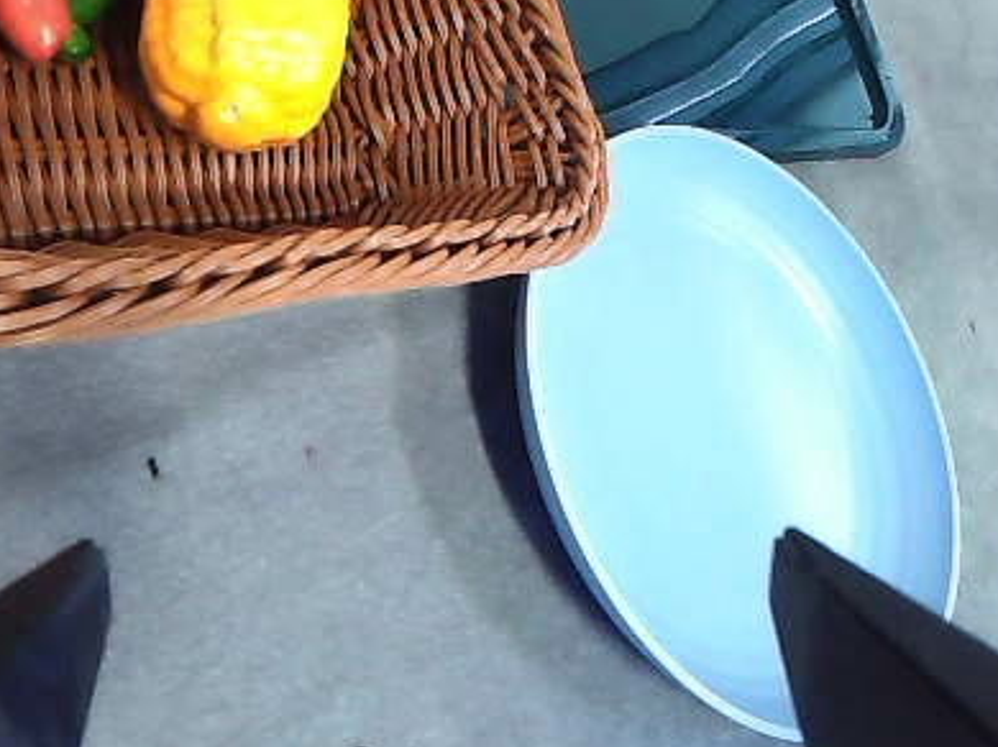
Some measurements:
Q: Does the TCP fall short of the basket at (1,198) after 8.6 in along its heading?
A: No
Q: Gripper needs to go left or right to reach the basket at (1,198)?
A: Left
